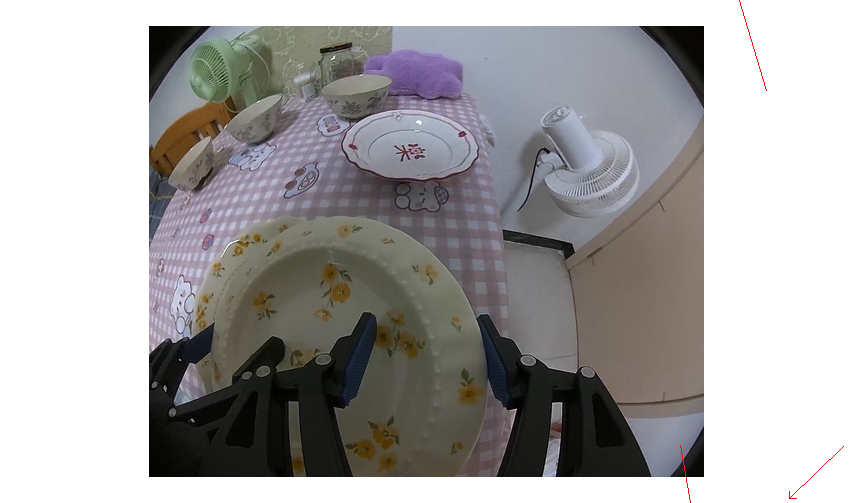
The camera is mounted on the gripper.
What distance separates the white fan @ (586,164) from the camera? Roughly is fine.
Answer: around 0.35m
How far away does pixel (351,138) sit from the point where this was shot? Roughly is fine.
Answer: around 0.23m
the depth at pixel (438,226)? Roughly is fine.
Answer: around 0.22m
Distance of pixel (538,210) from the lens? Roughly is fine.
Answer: around 0.85m
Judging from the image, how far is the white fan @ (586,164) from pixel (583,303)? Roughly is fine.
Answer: around 0.88m
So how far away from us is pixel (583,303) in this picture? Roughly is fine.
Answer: around 0.92m
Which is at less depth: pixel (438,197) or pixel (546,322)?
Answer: pixel (438,197)
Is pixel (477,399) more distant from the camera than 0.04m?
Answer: yes
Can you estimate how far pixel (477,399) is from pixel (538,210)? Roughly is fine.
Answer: around 0.96m
